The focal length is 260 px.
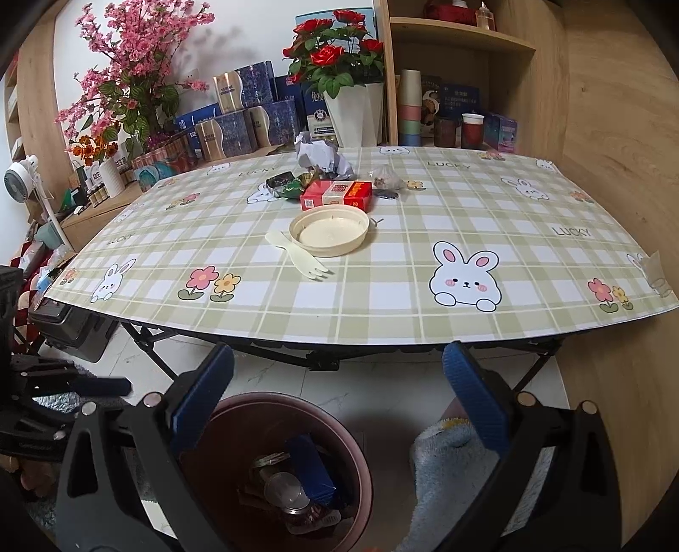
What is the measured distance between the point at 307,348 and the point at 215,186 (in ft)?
1.525

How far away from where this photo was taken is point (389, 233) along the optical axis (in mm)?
296

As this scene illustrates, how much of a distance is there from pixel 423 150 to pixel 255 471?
747mm

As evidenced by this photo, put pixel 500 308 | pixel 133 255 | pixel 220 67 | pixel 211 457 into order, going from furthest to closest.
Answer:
pixel 220 67 → pixel 133 255 → pixel 211 457 → pixel 500 308

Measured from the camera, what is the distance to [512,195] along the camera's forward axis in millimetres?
360

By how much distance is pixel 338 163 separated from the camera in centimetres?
40.3

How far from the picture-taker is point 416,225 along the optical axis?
0.305 meters

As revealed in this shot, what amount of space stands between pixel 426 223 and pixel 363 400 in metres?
0.507

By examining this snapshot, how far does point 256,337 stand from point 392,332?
4.29 inches

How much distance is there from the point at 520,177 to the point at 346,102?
45.5 cm

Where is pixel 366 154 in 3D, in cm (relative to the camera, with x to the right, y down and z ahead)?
(6.0, -26.5, 54.3)

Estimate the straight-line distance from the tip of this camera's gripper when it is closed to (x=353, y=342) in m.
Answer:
0.065

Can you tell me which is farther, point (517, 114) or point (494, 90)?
point (494, 90)

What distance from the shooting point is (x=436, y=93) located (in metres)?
0.661

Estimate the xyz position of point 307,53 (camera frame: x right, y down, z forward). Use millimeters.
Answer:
(-82, -547, 479)

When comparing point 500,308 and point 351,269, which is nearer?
point 500,308

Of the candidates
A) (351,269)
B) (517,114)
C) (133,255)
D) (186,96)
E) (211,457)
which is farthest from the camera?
(186,96)

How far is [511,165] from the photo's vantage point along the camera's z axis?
1.579 ft

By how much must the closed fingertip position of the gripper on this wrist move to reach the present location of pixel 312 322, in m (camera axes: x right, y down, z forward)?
(-0.023, 0.004, 0.081)

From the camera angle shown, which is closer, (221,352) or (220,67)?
(221,352)

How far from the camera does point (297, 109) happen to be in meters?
0.784

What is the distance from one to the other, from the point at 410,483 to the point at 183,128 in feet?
4.748

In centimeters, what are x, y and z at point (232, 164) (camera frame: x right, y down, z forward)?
(-29.6, -30.0, 63.4)

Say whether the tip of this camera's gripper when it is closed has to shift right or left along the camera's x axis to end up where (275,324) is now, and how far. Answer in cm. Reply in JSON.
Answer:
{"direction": "left", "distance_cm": 5.5}

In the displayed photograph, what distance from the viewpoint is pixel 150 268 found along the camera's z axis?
297mm

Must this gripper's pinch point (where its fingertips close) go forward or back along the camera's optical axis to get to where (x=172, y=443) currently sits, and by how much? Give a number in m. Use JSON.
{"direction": "back", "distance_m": 0.074}

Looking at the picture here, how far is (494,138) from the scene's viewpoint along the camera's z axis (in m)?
0.652
